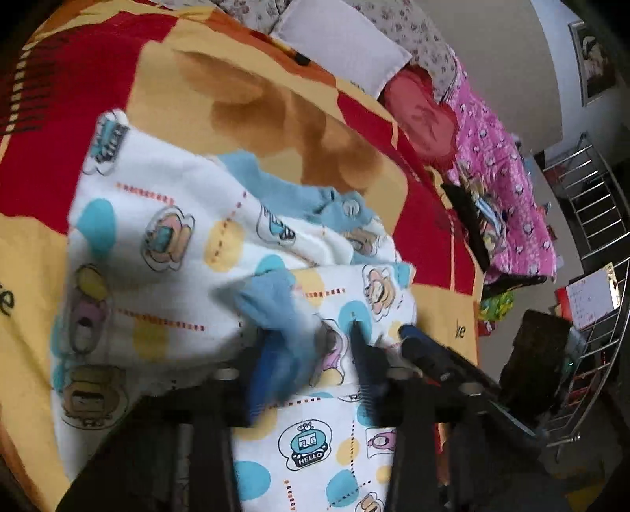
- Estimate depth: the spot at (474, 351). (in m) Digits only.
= 0.343
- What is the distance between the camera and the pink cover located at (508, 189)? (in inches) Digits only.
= 30.6
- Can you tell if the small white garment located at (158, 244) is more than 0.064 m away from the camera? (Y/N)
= Y
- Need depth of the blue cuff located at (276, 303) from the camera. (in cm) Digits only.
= 12.4
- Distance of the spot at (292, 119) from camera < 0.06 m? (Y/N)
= N
